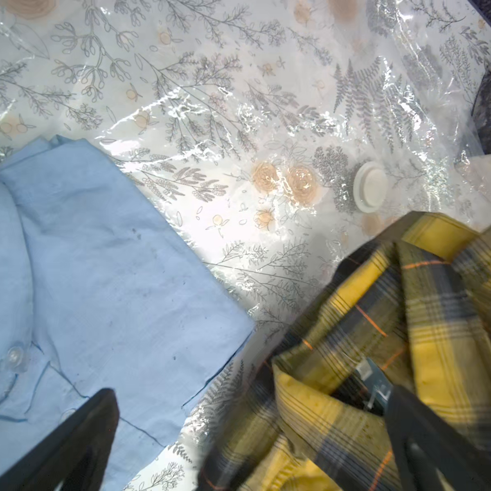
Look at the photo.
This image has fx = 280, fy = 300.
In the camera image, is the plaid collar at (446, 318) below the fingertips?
No.
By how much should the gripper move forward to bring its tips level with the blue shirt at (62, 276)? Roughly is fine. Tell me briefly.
Roughly 12 centimeters ahead of the tips.
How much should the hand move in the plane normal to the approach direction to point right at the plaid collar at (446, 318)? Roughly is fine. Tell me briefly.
Move 13 centimeters to the right and 3 centimeters down.
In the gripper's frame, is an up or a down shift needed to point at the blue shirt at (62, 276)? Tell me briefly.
Move down.
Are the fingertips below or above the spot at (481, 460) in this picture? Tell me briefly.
The fingertips appear above the spot at (481, 460) in the picture.
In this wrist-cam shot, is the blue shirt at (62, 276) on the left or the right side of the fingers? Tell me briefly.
Going by the photo, left.
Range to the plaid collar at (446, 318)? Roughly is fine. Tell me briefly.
18 centimeters.
